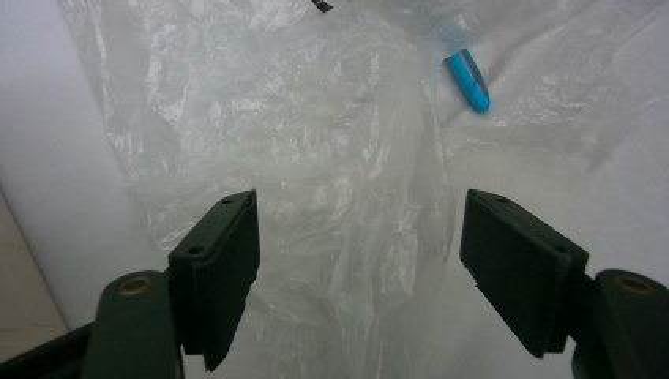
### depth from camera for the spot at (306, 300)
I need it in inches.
6 inches

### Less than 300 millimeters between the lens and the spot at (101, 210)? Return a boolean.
True

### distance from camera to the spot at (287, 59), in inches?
7 inches

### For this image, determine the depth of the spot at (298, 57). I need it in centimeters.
18 centimeters

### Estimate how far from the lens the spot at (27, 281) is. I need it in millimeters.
129 millimeters

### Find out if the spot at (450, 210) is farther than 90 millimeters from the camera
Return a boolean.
True

